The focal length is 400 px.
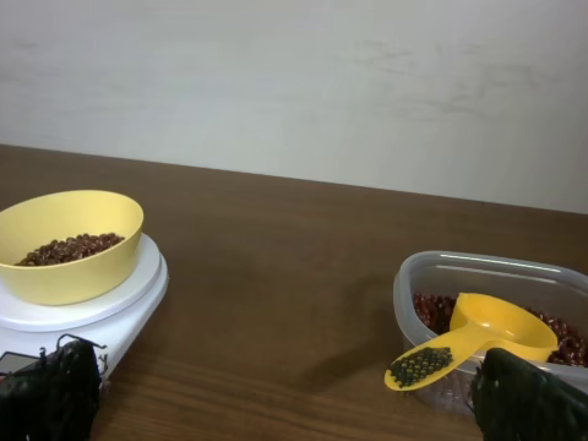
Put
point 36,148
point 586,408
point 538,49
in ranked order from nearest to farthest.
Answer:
point 586,408 → point 538,49 → point 36,148

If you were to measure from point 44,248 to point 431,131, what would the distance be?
494mm

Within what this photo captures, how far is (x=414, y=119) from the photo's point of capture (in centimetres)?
56.3

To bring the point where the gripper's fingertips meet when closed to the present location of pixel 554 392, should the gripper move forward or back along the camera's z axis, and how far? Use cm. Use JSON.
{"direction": "back", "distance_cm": 2.5}

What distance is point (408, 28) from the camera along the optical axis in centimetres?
51.3

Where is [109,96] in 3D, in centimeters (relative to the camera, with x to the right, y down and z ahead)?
(-29.4, -19.8, 62.9)

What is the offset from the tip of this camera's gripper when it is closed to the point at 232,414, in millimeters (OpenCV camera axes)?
(-42, 99, 178)

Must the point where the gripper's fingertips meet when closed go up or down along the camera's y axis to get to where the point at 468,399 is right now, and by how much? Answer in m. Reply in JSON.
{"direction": "down", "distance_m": 0.086}

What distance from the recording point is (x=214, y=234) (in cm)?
47.6

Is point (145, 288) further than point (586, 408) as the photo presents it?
Yes

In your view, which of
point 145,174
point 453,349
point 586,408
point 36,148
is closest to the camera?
point 586,408

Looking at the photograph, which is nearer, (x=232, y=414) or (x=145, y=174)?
(x=232, y=414)

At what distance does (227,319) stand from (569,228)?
0.479 metres

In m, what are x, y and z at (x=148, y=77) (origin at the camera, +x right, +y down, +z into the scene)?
(-0.222, -0.218, 0.603)

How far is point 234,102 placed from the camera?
0.598 m

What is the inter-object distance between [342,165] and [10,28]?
556 mm

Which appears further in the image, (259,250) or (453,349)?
(259,250)

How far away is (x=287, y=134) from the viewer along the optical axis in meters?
0.605

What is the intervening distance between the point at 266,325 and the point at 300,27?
399mm

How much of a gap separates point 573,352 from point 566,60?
39.0 centimetres

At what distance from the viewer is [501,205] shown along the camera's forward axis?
1.941ft

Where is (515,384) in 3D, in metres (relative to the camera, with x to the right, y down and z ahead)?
(0.045, 0.033, 0.080)

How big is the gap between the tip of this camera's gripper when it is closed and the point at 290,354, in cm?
23.9

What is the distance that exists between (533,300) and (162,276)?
318 mm

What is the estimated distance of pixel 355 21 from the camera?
520 mm

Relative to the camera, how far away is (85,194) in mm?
365

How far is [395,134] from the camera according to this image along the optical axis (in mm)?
577
